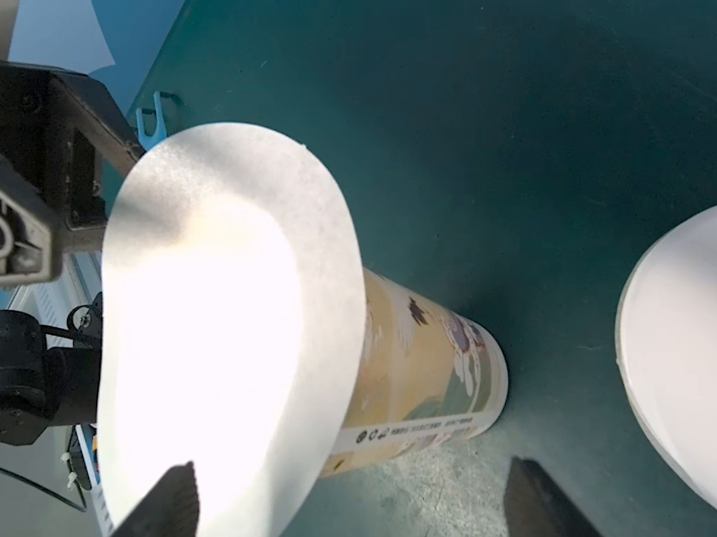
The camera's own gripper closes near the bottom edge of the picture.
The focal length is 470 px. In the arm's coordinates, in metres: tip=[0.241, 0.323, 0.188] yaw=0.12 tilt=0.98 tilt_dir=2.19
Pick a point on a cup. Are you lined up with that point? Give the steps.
Cup: pixel (431, 385)
Spot straight below the gripper: (551, 460)
Gap right in the image ≈ -0.015 m
Gap up in the image ≈ 0.028 m
Image right, in the arm's axes = (cos(yaw), sin(yaw)) = (cos(0.12), sin(0.12)) = (0.993, 0.120)
Image up, in the arm's axes = (-sin(yaw), cos(yaw)) = (-0.120, 0.993)
Move = gap right × image right + gap up × image up = -0.015 × (0.993, 0.120) + 0.028 × (-0.120, 0.993) = (-0.018, 0.026) m
Target = tip + move = (0.241, 0.323) + (-0.018, 0.026) = (0.223, 0.349) m
Distance to move = √((-0.018)² + 0.026²) = 0.032 m
Lined up (within 0.02 m)? 0.032 ≥ 0.02, so no
